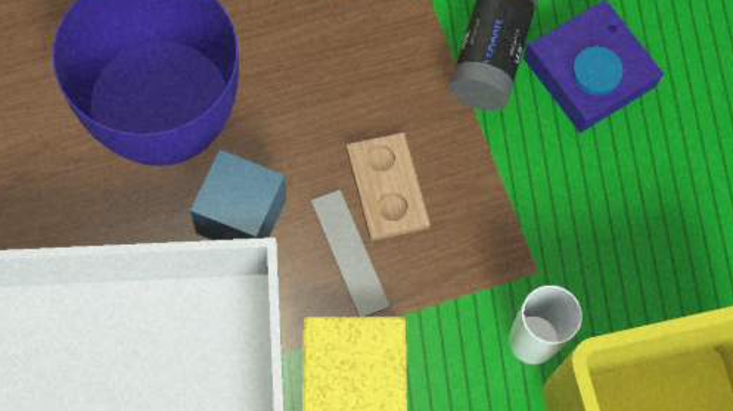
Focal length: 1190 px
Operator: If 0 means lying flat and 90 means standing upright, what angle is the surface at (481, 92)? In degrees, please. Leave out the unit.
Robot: 90
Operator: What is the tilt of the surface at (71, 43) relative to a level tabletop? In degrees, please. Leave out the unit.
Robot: 86
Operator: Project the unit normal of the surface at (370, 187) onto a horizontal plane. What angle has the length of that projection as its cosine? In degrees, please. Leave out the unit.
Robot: 90
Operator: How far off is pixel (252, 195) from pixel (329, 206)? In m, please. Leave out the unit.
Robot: 0.070
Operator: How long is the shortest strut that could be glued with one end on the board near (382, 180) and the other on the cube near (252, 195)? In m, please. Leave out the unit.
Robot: 0.052
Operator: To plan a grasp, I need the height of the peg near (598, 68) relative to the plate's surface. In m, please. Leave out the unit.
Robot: 0.006
